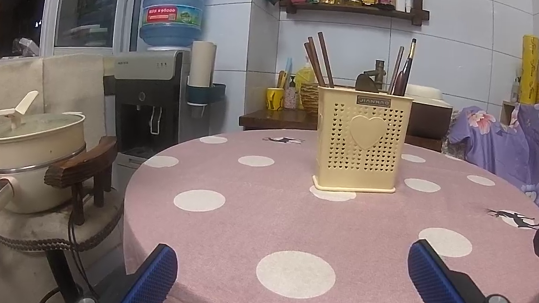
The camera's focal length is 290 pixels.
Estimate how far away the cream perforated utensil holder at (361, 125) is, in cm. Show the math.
Actual size: about 15.3 cm
Opposite edges: (359, 191), (365, 92)
Apparent size = sqrt((365 - 359)^2 + (191 - 92)^2) = 99 px
Depth = focal length * actual size / apparent size = 290 * 15.3 / 99 = 44.8 cm
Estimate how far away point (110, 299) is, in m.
0.066
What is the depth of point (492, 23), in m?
1.145
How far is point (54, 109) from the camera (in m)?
0.711
